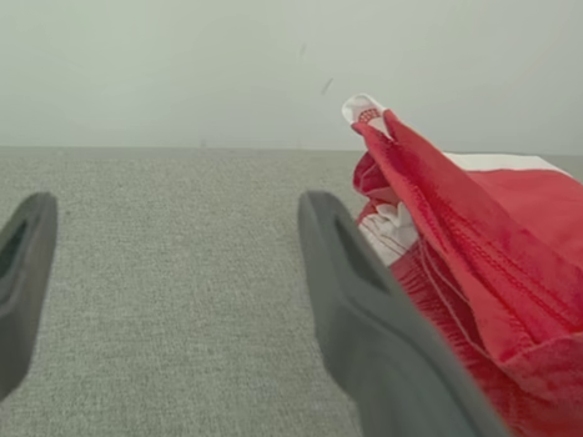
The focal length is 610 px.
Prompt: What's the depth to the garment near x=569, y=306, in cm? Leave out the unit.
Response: 21.1

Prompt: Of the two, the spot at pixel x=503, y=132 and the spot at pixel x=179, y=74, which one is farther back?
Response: spot at pixel x=503, y=132

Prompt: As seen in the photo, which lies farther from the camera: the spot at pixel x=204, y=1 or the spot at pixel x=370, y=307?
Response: spot at pixel x=204, y=1

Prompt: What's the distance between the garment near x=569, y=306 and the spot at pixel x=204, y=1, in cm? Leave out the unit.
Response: 39.6

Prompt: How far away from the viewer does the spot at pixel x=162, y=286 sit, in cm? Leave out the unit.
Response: 27.0

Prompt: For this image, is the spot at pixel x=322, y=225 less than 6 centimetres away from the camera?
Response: no

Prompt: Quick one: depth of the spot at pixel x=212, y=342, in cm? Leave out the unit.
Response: 24.8

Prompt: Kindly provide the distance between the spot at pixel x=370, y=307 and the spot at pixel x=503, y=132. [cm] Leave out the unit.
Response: 63.9

